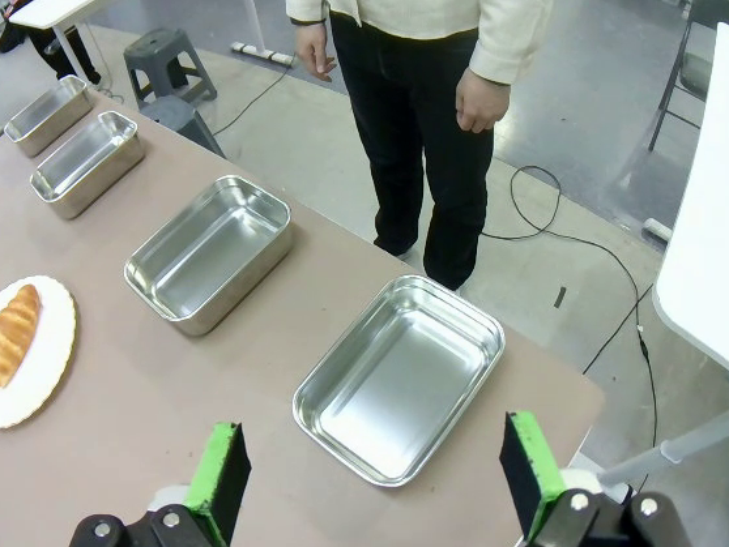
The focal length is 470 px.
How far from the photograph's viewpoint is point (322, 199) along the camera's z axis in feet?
6.03

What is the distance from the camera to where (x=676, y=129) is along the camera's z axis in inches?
74.68

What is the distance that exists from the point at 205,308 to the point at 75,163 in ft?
1.49

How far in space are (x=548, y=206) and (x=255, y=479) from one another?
156.6cm

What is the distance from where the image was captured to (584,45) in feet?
7.62

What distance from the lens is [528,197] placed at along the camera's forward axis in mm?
1712

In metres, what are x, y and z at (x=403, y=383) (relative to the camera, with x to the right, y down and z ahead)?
(0.038, 0.108, 0.456)

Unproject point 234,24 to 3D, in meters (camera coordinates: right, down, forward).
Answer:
(-0.840, -1.659, 2.745)

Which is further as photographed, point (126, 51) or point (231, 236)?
point (126, 51)

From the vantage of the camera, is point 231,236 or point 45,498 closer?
point 45,498

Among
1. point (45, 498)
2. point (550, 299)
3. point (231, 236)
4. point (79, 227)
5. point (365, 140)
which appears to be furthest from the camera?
point (550, 299)

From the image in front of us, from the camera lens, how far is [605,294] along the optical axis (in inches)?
57.73

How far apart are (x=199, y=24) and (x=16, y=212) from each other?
2770mm

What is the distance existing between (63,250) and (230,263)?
28.7 cm

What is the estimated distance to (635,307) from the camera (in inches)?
56.16

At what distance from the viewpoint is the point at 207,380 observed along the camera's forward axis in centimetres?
47.1

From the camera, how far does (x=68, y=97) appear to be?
0.81 meters

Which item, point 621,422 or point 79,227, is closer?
point 79,227

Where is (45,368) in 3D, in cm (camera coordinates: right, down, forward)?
(-39.4, 11.3, 48.1)

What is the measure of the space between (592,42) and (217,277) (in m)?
2.73

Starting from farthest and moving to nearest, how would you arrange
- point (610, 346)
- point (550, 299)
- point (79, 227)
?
point (550, 299)
point (610, 346)
point (79, 227)

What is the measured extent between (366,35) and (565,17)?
8.037ft

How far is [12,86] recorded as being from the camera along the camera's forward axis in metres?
2.62
